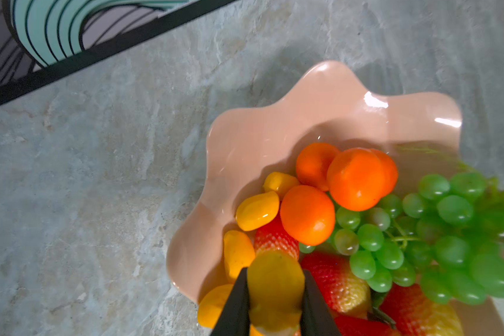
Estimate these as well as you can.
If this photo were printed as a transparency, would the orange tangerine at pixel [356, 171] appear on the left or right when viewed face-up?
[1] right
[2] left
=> [1] right
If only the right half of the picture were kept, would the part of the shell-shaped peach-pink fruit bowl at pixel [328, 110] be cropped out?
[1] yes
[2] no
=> [2] no
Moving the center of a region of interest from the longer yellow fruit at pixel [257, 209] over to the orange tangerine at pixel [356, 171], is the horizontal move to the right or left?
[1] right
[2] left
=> [1] right
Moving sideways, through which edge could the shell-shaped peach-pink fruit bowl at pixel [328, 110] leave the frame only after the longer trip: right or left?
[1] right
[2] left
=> [2] left
